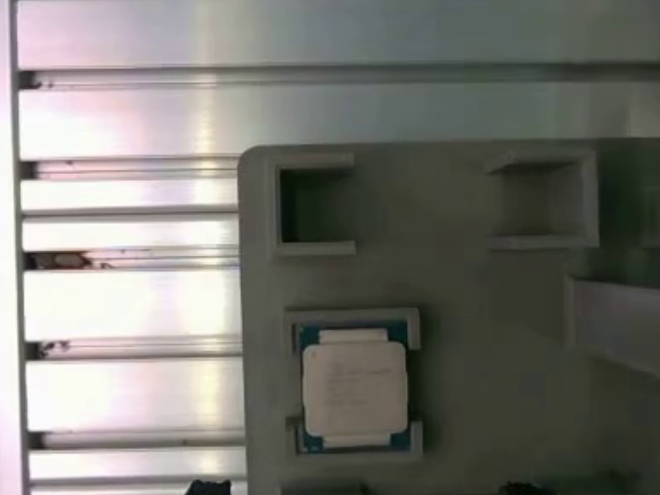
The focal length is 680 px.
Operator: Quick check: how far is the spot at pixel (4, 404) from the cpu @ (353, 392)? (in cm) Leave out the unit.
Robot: 15.4
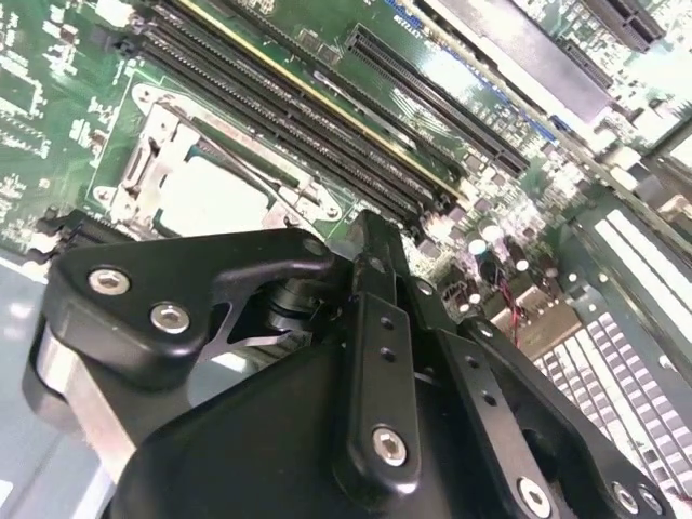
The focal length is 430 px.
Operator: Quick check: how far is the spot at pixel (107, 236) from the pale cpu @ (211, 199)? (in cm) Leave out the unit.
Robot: 6.4
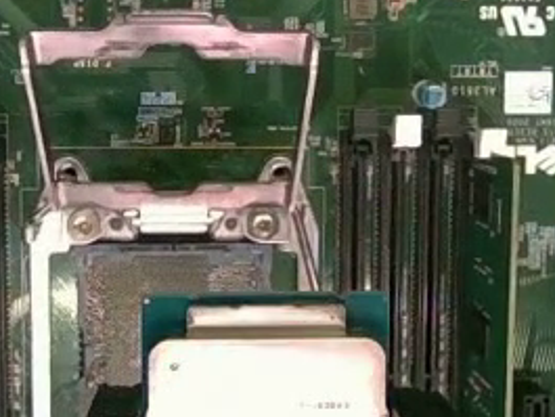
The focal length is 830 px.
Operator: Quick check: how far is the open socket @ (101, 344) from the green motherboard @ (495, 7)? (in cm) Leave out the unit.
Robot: 13.8
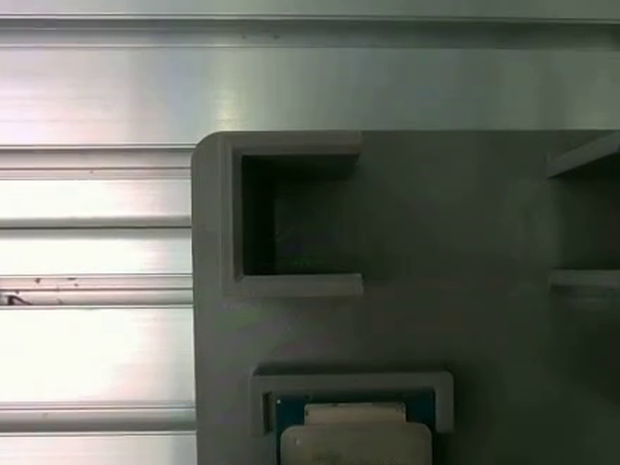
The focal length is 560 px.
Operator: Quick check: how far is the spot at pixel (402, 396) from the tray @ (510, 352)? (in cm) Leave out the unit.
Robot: 3.8
